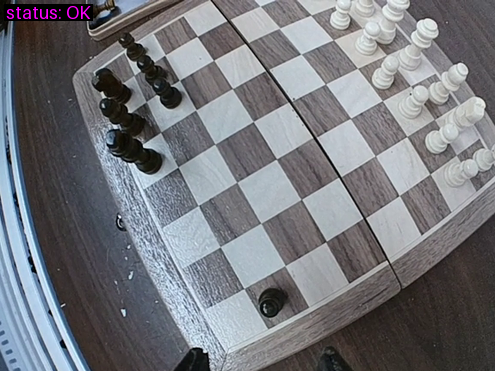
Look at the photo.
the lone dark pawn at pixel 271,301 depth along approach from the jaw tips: 6 cm.
